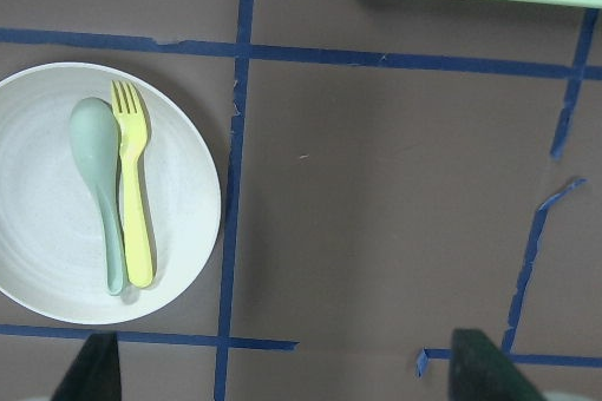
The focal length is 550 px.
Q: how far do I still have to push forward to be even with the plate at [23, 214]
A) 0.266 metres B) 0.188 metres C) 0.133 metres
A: A)
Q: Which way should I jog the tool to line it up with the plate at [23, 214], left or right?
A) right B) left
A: B)
